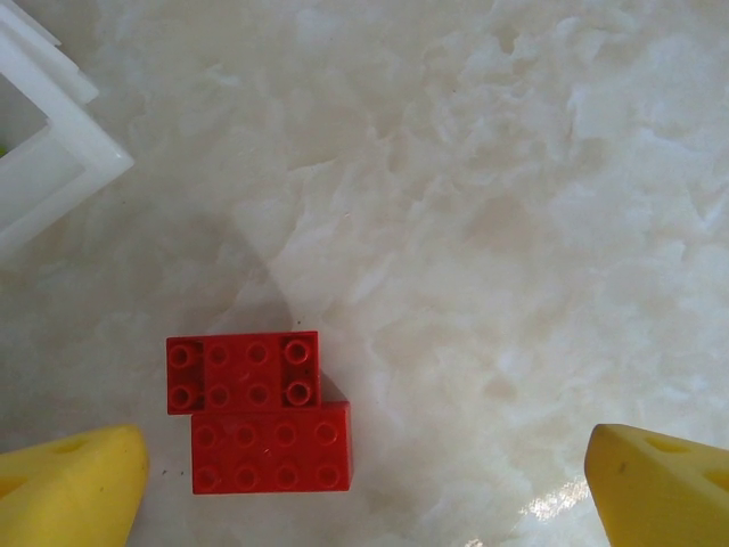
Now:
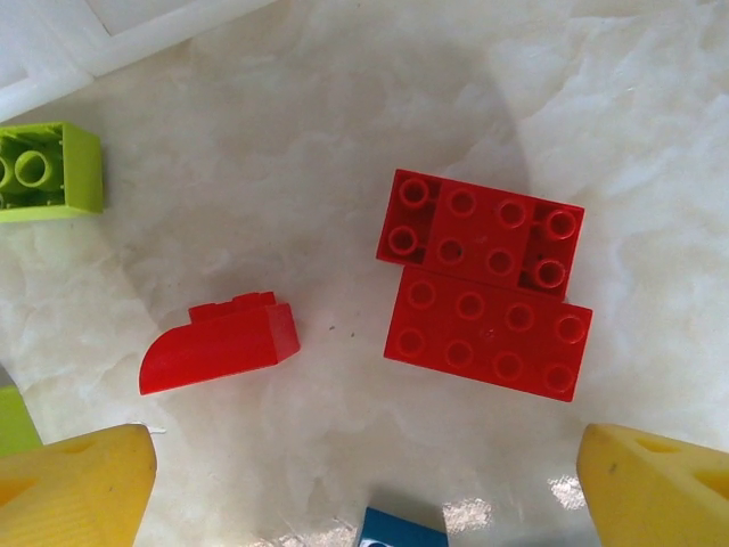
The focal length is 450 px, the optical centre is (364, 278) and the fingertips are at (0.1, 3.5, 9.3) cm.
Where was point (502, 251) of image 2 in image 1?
[258, 385]
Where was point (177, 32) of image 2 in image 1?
out of view
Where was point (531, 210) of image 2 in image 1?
[275, 344]
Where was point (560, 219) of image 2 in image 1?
[296, 347]
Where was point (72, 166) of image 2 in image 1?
out of view
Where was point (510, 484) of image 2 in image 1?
out of view
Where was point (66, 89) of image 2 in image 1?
out of view
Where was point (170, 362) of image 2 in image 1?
out of view
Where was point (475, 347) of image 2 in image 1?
[257, 467]
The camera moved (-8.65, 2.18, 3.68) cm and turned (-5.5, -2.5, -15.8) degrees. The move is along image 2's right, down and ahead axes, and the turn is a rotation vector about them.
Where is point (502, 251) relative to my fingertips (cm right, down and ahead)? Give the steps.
Same point in image 1: (258, 385)
Lens distortion: small
Corrected for the turn = (258, 385) rotated by (5.5, 2.5, 15.8) degrees = (261, 311)
Shift in x = 261 − 502 = -241 px
Pixels from centre = 261 − 364 = -103 px
Depth = (focal length × move right − pixels from centre × move ahead) ÷ shift = (450 × (-8.65) − (-103) × 3.68) ÷ (-241) = (-3892.5 − (-379.04)) ÷ (-241) = -3513.46 ÷ (-241) = 14.6 cm
Right of the camera = (x − centre x) × depth ÷ focal length = (502 − 364) × 14.6 ÷ 450 = 4.5 cm
Down from the camera = (y − centre y) × depth ÷ focal length = (251 − 278) × 14.6 ÷ 450 = -0.9 cm
From the fingertips = (right, down, depth) − fingertips = (4.5, -0.9, 14.6) − (0.1, 3.5, 9.3) = (4.4, -4.4, 5.3) cm
Between the fingers? no
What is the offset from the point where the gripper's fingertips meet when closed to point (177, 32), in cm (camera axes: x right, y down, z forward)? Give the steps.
Same point in image 1: out of view, so can't triangulate
Depth ≈ 14.9 cm
Right of the camera ≈ -6.3 cm
Down from the camera ≈ -8.3 cm
From the fingertips = (right, down, depth) − fingertips = (-6.3, -8.3, 14.9) − (0.1, 3.5, 9.3) = (-6.4, -11.8, 5.6) cm
Between the fingers? no
